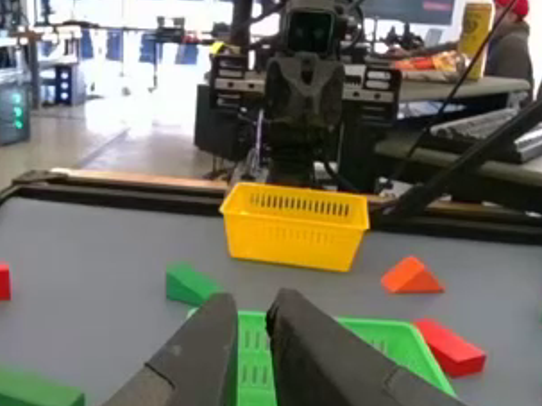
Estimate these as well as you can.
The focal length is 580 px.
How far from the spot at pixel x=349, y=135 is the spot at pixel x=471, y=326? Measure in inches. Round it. 21 inches
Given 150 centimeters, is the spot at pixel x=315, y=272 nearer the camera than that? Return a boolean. true
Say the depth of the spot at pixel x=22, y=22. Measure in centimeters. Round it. 418 centimeters
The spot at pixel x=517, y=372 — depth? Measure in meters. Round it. 0.46 meters
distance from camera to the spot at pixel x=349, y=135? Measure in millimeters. 1010 millimeters
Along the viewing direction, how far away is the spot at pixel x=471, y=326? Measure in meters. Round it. 0.53 meters
